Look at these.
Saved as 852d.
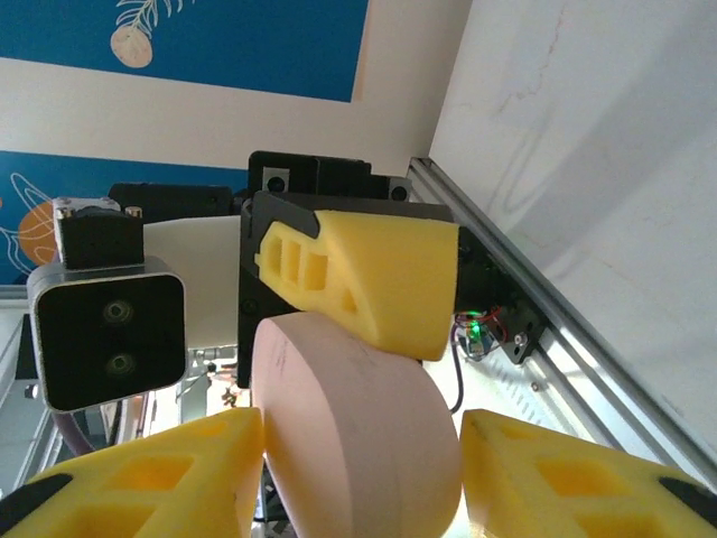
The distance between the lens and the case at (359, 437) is 7.0 cm.
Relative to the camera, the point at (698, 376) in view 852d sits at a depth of 30.4 cm.
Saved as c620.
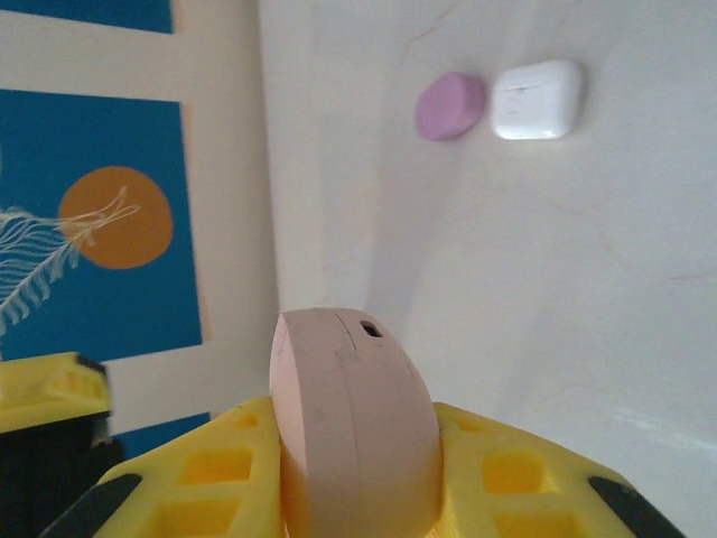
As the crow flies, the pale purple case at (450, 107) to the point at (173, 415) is 68.8 cm.
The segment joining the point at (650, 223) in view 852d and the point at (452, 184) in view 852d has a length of 32.2 cm.
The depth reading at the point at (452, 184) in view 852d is 63.6 cm.
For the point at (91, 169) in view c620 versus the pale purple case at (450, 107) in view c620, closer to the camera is the pale purple case at (450, 107) in view c620.
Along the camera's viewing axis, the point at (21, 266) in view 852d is 70.7 cm out.
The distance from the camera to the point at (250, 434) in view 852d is 8.0 cm.
